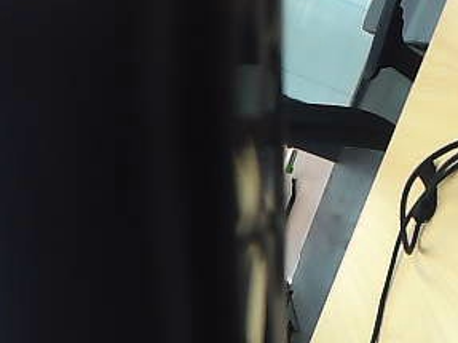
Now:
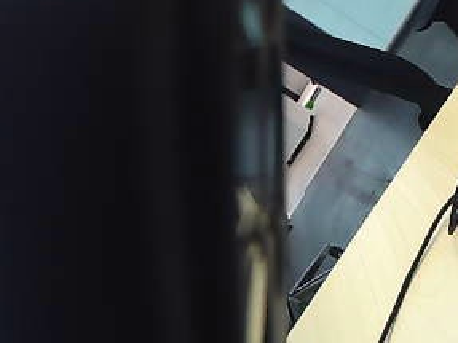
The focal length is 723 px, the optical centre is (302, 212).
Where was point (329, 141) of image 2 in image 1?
[314, 200]
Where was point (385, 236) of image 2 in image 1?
[355, 287]
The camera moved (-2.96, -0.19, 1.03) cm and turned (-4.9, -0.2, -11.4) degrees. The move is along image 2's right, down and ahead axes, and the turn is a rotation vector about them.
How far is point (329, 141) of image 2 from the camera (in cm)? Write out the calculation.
In image 1: (314, 200)
Lens distortion: small
Without the rotation = (314, 200) rotated by (4.9, 0.2, 11.4) degrees = (325, 141)
Parallax in x = 325 - 329 = -4 px, too small to triangulate
Depth ≈ 519.7 cm
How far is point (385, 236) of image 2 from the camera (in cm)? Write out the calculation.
In image 1: (355, 287)
Lens distortion: small
Without the rotation = (355, 287) rotated by (4.9, 0.2, 11.4) degrees = (348, 234)
Parallax in x = 348 - 385 = -37 px
Pixels from centre = 348 - 302 = 46 px
Depth = (focal length * move right - pixels from centre * move ahead) / parallax = (723 * (-2.96) - 46 * 1.03) / (-37) = (-2140.08 - 47.38) / (-37) = -2187.46 / (-37) = 59.1 cm
